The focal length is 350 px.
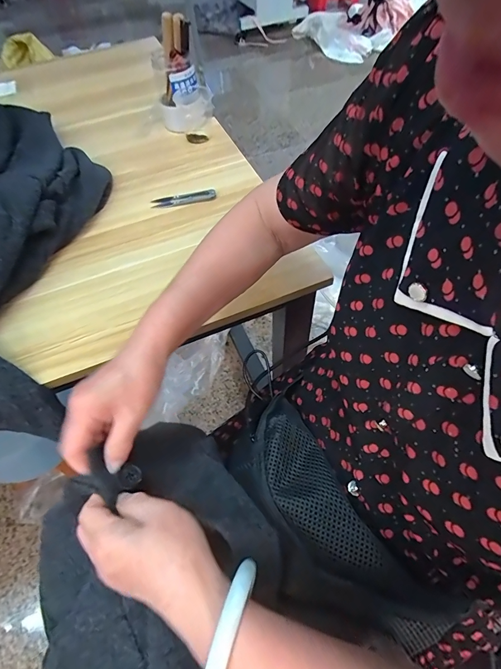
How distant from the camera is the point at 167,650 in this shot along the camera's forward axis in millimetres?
267

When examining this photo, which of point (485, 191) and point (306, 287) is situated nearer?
point (485, 191)

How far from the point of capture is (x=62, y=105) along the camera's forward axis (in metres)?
0.808

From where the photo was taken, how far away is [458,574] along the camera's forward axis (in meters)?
0.272

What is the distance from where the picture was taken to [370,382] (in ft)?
0.879

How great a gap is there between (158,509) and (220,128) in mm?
688

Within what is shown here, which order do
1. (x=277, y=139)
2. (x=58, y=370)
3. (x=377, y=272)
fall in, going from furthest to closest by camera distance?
(x=277, y=139), (x=58, y=370), (x=377, y=272)

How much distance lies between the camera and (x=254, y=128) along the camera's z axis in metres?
2.020

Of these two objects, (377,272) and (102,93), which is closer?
(377,272)

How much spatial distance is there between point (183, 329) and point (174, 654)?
0.253 m

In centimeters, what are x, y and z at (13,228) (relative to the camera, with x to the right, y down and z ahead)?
(-30.1, -13.5, 44.6)

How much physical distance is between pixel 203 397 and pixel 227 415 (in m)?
0.099

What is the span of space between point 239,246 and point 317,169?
0.350ft

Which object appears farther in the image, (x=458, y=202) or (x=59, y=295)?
(x=59, y=295)

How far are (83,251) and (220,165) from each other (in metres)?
0.278

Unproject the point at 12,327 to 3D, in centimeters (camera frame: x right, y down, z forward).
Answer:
(-30.0, -0.9, 44.4)

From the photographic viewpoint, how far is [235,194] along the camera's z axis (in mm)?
569

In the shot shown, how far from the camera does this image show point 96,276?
1.598 ft

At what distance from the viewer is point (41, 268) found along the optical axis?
1.594 ft

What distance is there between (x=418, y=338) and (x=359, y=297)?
53mm

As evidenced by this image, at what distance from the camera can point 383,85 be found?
0.714ft

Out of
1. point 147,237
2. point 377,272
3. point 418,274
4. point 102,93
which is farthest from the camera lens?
point 102,93

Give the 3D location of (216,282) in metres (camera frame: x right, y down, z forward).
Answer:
(-0.033, -0.051, 0.346)
